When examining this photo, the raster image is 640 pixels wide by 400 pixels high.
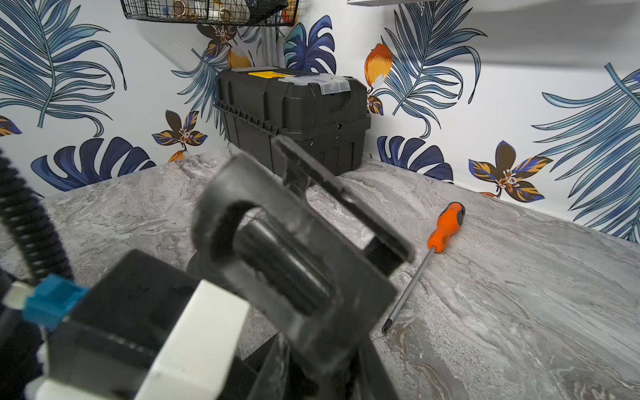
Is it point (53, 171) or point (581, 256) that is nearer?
point (581, 256)

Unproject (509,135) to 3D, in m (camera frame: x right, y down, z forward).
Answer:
(0.355, -0.113, 0.481)

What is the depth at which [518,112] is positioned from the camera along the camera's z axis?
46.0 cm

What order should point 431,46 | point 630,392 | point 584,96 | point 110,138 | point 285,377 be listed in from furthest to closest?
point 110,138 → point 431,46 → point 584,96 → point 630,392 → point 285,377

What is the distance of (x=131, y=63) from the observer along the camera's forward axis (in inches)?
23.77

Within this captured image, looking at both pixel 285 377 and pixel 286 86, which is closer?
pixel 285 377

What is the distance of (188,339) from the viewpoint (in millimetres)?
83

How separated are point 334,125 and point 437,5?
0.935ft

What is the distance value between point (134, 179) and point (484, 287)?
0.67 metres

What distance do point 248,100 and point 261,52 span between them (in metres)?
0.34

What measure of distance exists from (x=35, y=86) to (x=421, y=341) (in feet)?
2.51

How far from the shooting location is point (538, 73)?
16.64 inches

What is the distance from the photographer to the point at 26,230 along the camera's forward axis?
0.303ft

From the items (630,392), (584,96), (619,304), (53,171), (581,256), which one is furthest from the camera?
(53,171)

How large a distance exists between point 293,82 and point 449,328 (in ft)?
1.40

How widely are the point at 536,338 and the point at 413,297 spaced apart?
12.3 cm

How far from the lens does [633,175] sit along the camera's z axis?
1.272ft

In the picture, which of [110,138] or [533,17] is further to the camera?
[110,138]

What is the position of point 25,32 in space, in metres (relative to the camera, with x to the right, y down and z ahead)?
(-0.531, -0.282, 0.480)

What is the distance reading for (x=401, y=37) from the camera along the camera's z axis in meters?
0.56

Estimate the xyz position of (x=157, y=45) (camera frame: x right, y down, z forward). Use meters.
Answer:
(-0.385, -0.342, 0.629)

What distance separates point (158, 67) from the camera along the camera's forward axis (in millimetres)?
642

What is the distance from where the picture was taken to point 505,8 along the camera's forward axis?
0.42 meters
